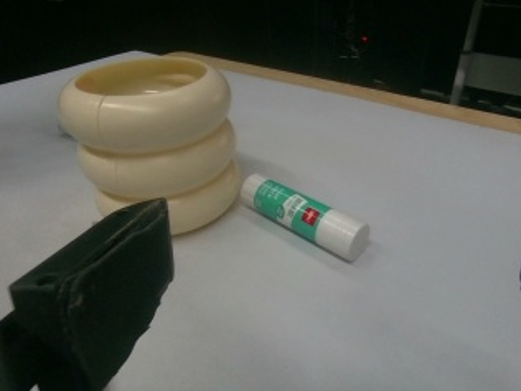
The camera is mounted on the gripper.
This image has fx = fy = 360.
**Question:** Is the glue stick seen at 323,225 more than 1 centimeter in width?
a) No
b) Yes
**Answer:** b) Yes

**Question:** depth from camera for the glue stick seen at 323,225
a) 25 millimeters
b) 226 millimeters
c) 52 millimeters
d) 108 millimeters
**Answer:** b) 226 millimeters

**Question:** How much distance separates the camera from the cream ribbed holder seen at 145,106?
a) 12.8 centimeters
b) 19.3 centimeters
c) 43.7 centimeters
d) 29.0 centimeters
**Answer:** b) 19.3 centimeters

